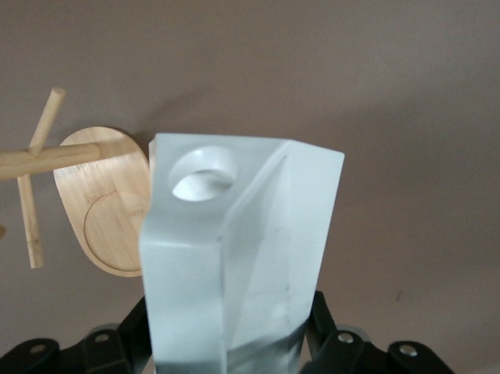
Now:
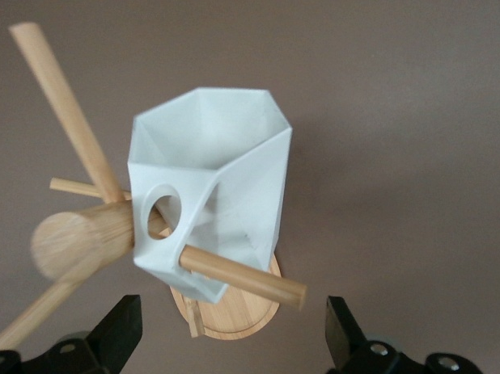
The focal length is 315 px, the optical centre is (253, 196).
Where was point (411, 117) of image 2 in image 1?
[291, 76]
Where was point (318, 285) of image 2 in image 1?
hidden
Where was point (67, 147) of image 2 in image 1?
out of view
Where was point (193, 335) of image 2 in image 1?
[32, 266]
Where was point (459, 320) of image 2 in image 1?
[335, 262]
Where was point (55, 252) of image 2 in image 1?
out of view
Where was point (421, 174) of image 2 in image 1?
[301, 131]
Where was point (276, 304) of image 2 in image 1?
hidden
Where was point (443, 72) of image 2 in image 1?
[323, 30]
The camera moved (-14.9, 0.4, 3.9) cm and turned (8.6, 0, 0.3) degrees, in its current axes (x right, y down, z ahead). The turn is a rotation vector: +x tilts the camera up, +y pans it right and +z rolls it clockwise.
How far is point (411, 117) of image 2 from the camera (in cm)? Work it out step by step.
Match in image 1: (291, 76)
Lens distortion: small
With the camera's turn undone = (291, 76) rotated by (-8.6, 0, -0.3) degrees = (289, 127)
Shift in x = 289 - 411 = -122 px
Pixels from centre = 289 - 253 = 36 px
Depth = (focal length · move right - pixels from centre · move ahead) / shift = (315 · (-14.9) - 36 · 3.9) / (-122) = (-4693.5 - 140.4) / (-122) = -4833.9 / (-122) = 39.6 cm
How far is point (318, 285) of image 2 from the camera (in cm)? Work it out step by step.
Match in image 1: hidden, so can't triangulate
Estimated depth ≈ 40.3 cm
